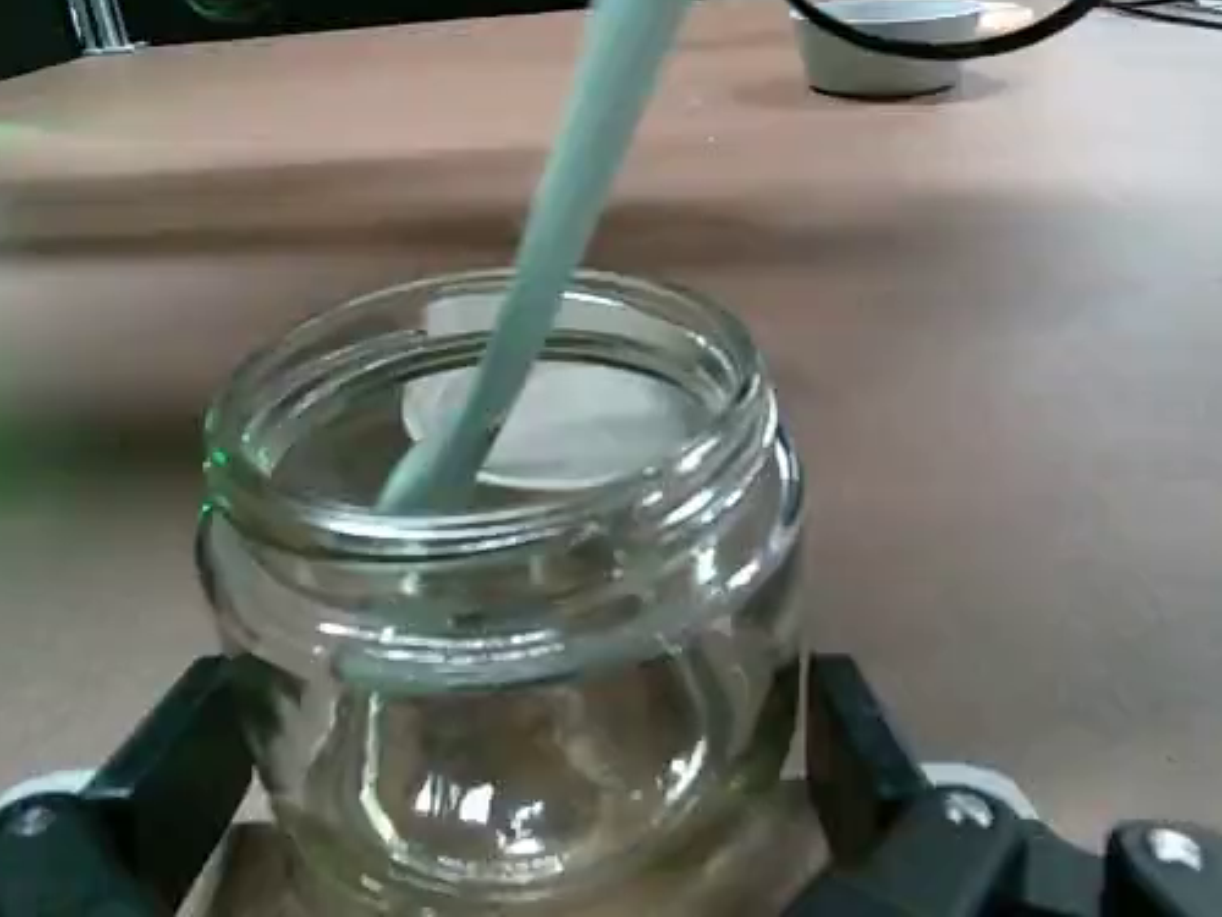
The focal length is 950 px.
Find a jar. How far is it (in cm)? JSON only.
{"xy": [521, 695], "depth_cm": 11.0}
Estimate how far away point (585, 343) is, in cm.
15.2
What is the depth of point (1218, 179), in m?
0.392
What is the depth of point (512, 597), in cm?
10.9
